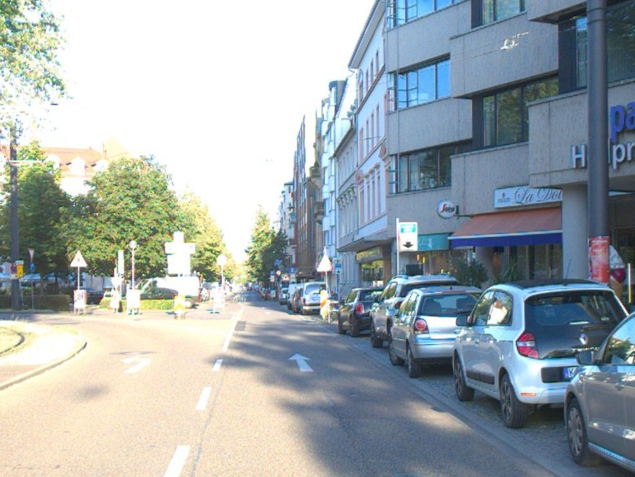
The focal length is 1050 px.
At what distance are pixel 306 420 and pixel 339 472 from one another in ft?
11.2

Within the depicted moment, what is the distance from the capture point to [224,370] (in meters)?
20.1

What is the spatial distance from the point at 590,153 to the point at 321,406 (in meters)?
9.23

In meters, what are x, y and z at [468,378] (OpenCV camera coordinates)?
(2.00, 1.77, 14.08)

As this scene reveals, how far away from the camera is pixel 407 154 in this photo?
170 feet

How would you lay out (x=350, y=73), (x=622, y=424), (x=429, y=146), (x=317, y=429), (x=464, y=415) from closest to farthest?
(x=622, y=424) < (x=317, y=429) < (x=464, y=415) < (x=429, y=146) < (x=350, y=73)

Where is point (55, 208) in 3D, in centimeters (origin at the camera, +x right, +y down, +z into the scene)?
(-1924, -213, 7696)

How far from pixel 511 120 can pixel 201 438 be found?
2811cm

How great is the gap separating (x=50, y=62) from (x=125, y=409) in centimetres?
3859

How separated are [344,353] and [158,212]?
1891 inches

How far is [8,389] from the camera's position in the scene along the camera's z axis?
16508 millimetres

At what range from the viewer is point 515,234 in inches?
1280

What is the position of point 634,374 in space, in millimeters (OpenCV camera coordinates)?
(2418, 993, 8111)

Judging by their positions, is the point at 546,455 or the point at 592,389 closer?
the point at 592,389

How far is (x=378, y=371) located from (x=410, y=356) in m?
1.56

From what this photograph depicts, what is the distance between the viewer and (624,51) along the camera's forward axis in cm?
2699

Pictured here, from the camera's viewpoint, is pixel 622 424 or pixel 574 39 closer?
pixel 622 424

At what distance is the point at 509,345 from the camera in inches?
470

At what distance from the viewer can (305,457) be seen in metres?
9.83

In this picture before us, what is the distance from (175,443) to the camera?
1057cm

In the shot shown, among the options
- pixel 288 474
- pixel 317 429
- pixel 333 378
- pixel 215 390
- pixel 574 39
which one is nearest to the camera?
pixel 288 474

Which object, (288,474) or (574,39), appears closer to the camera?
(288,474)

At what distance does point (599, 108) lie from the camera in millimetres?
20795
